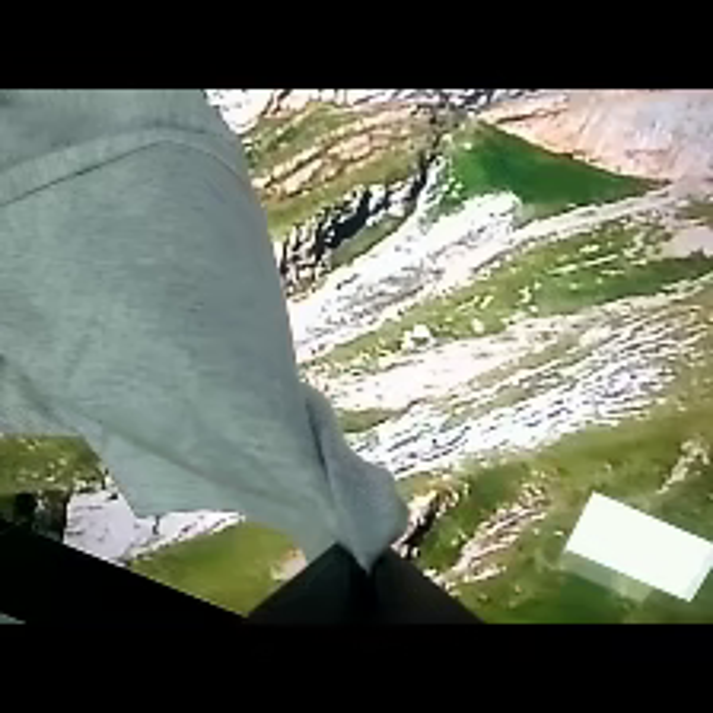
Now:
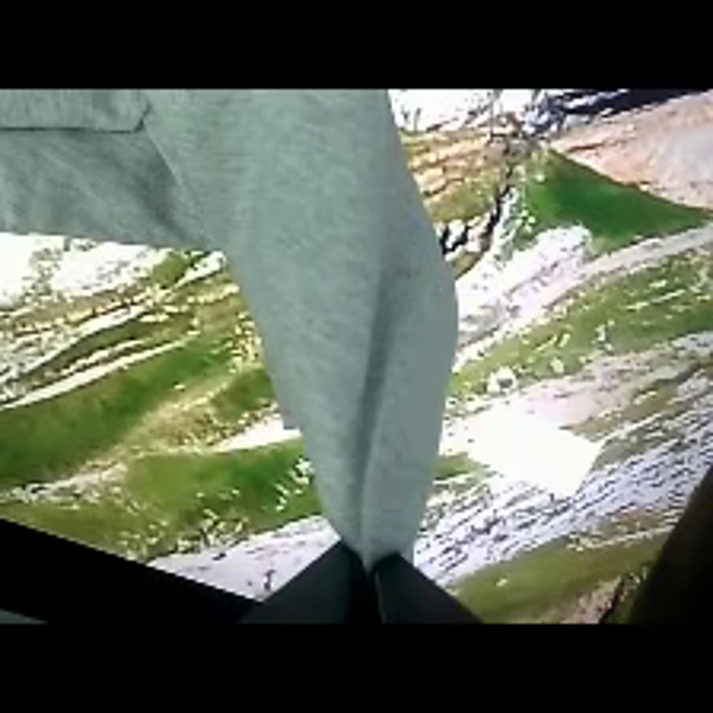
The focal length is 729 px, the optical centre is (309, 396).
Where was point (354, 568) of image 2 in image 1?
on the gripper
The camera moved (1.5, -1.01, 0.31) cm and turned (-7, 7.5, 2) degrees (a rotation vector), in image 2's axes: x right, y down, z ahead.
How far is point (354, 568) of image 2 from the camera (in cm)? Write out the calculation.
In image 1: it moves with the camera, so can't triangulate
Depth ≈ 14.4 cm
